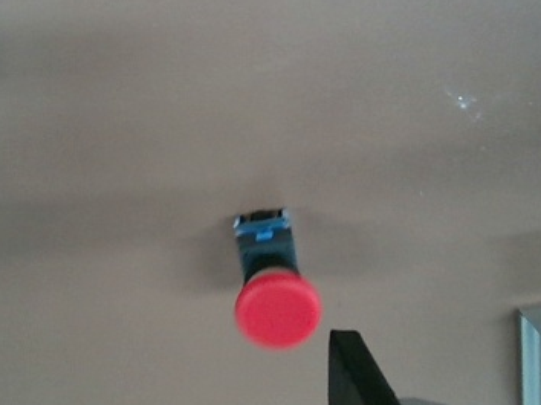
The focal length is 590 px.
Input: Exceeds 80 mm in width: the red button at (278, 306)? (Y/N)
Output: N
Input: Please tell me the depth of the red button at (278, 306) as seen from the camera. I need it in mm. Digits only.
Output: 264
